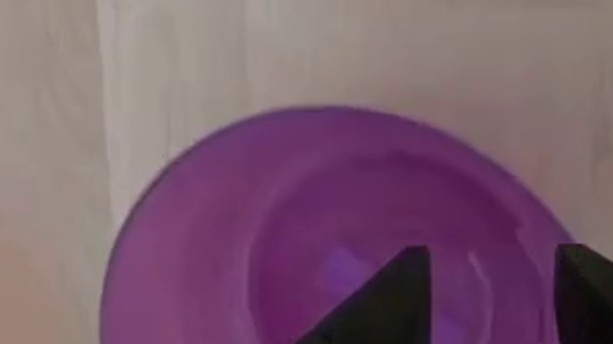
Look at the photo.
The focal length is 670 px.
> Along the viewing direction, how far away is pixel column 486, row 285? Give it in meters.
Around 0.162 meters
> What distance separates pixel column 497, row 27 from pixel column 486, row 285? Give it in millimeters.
Around 64 millimeters
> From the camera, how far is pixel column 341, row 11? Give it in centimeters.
Around 17.1 centimeters
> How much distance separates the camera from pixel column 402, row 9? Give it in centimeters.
Around 16.5 centimeters
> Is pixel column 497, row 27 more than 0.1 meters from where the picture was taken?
Yes
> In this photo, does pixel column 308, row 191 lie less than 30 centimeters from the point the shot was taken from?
Yes
